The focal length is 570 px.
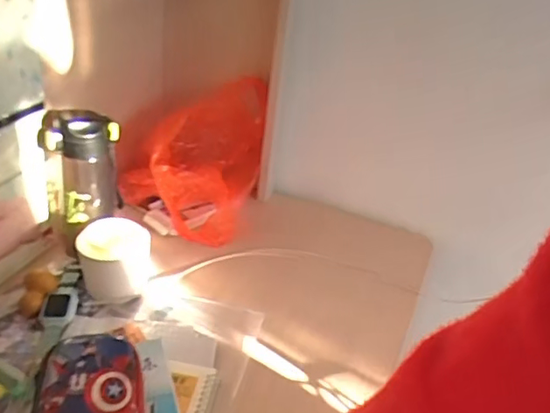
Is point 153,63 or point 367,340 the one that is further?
point 153,63

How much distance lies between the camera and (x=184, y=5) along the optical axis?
839 millimetres

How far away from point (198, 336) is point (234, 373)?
0.237ft

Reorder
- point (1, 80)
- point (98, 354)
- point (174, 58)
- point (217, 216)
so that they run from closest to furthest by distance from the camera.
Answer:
1. point (98, 354)
2. point (1, 80)
3. point (217, 216)
4. point (174, 58)

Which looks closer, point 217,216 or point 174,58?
point 217,216

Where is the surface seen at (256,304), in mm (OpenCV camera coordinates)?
(-26, 135, 794)

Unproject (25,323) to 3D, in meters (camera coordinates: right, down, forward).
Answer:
(-0.318, 0.149, 0.720)

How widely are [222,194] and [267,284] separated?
0.553 feet

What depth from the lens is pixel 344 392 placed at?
0.687 metres

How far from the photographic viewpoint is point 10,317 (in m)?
0.732

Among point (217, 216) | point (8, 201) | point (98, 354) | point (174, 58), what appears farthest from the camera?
point (174, 58)

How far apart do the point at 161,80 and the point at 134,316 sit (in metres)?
0.563

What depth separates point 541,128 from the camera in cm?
83.1

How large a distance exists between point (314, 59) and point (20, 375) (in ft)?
1.595

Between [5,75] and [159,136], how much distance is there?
32.8 centimetres

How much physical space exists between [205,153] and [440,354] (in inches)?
32.23

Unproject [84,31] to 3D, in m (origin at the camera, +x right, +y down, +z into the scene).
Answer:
(-0.279, -0.257, 0.831)

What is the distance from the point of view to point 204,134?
0.986 meters

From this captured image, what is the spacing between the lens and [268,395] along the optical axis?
66.9 centimetres

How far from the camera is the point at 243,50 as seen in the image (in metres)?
0.974

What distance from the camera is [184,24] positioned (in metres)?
0.910

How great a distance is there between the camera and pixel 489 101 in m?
0.731

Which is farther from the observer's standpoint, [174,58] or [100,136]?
[174,58]
